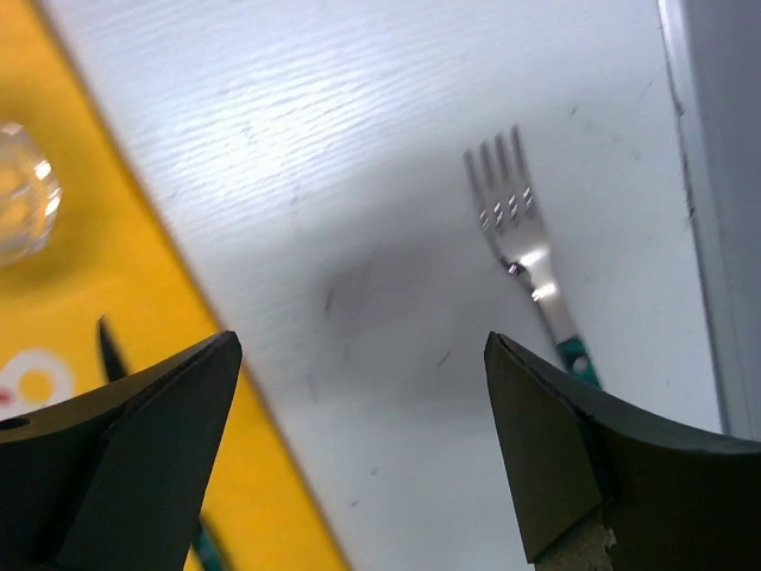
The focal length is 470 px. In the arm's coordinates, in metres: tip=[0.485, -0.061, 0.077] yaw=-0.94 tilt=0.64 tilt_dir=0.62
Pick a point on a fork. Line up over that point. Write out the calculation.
Fork: pixel (511, 220)
Where the gripper would land: (365, 294)
Offset right in the picture ≈ 0.063 m
Offset up in the picture ≈ 0.034 m
Picture right, in the arm's axes = (cos(yaw), sin(yaw)) = (cos(-0.94), sin(-0.94)) = (0.590, -0.808)
Picture up, in the arm's axes = (-sin(yaw), cos(yaw)) = (0.808, 0.590)
Move = offset right × picture right + offset up × picture up = 0.063 × (0.590, -0.808) + 0.034 × (0.808, 0.590) = (0.065, -0.031) m
Target = tip + move = (0.485, -0.061) + (0.065, -0.031) = (0.550, -0.092) m
Length of the move = √(0.065² + (-0.031)²) = 0.072 m
Lined up already (within 0.02 m)? 0.072 ≥ 0.02, so no
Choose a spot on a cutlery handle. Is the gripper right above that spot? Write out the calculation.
Cutlery handle: pixel (574, 356)
Where the gripper would land: (365, 294)
Offset right in the picture ≈ 0.099 m
Offset up in the picture ≈ -0.029 m
Picture right, in the arm's axes = (cos(yaw), sin(yaw)) = (cos(-0.94), sin(-0.94)) = (0.590, -0.808)
Picture up, in the arm's axes = (-sin(yaw), cos(yaw)) = (0.808, 0.590)
Move = offset right × picture right + offset up × picture up = 0.099 × (0.590, -0.808) + (-0.029) × (0.808, 0.590) = (0.035, -0.097) m
Target = tip + move = (0.485, -0.061) + (0.035, -0.097) = (0.520, -0.158) m
Length of the move = √(0.035² + (-0.097)²) = 0.103 m
Lined up (within 0.02 m)? 0.103 ≥ 0.02, so no
